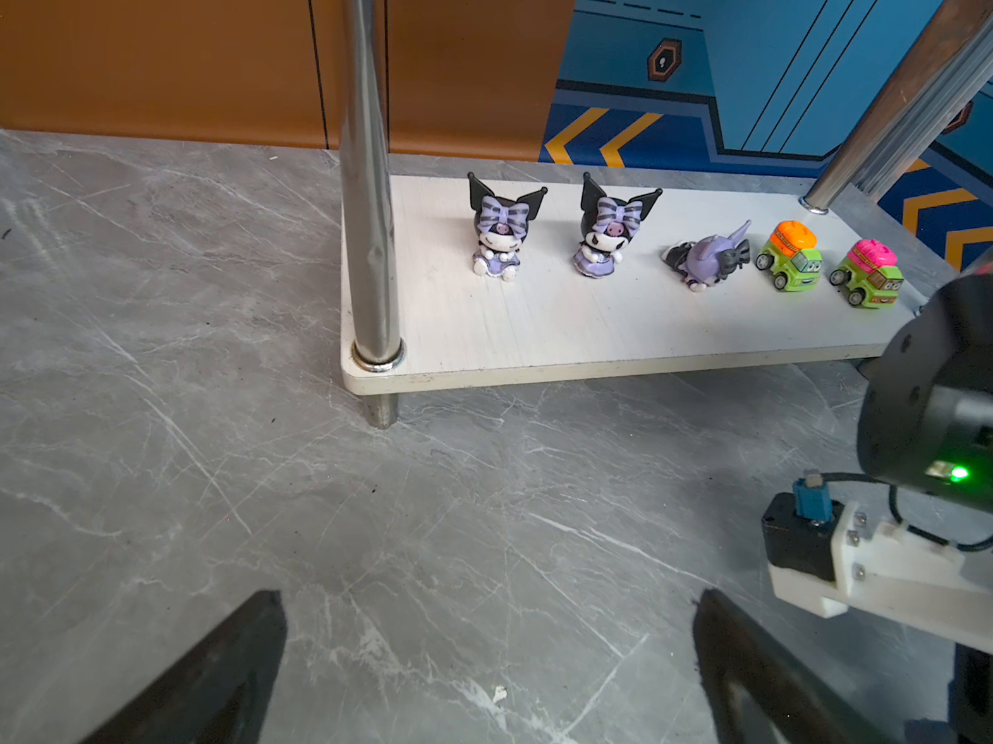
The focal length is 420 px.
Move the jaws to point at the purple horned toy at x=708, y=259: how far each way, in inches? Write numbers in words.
right by six inches, then up by one inch
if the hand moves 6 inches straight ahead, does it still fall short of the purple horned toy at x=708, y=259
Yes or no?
yes
